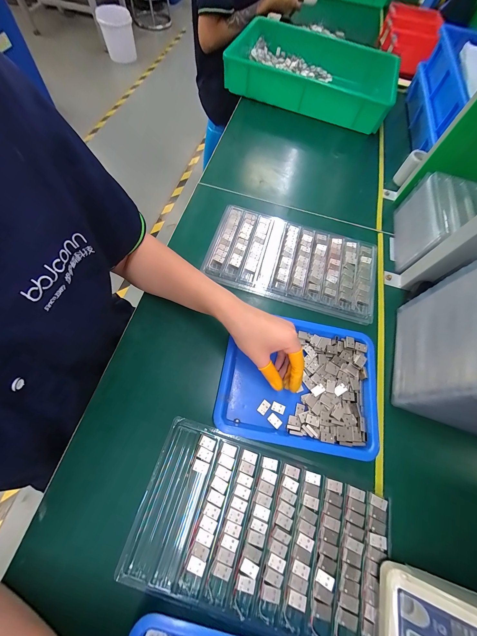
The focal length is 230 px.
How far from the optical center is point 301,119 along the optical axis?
2.152ft

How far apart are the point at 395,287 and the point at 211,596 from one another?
1.666 ft

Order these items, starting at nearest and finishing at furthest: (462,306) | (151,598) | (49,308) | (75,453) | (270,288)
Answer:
(49,308)
(151,598)
(75,453)
(270,288)
(462,306)

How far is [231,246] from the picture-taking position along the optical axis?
0.418 m

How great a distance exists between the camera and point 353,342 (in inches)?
13.93

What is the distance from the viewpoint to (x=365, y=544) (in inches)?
10.77

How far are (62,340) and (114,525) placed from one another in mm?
231

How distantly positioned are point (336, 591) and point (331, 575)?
1.4cm

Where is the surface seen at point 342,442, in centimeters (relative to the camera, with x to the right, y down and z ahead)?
(13.5, 16.1, 30.4)

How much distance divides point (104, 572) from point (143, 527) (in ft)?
0.171

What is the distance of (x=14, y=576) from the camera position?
24.2 cm

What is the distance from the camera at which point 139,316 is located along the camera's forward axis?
36.2cm

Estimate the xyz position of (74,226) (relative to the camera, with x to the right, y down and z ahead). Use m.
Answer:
(-0.151, -0.084, 0.216)

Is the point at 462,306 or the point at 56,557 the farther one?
the point at 462,306

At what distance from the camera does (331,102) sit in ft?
1.955

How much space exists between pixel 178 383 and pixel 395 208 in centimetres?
58.0

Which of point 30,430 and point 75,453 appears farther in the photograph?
point 75,453

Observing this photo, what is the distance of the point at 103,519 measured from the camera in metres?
0.278

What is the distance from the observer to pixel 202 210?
0.483 m

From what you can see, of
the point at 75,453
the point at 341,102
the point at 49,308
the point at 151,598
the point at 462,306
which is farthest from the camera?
the point at 341,102

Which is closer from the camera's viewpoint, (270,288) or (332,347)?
(332,347)

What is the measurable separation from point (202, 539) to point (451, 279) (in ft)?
1.457

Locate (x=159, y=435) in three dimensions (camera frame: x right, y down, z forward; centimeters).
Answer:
(-11.3, 16.8, 33.6)
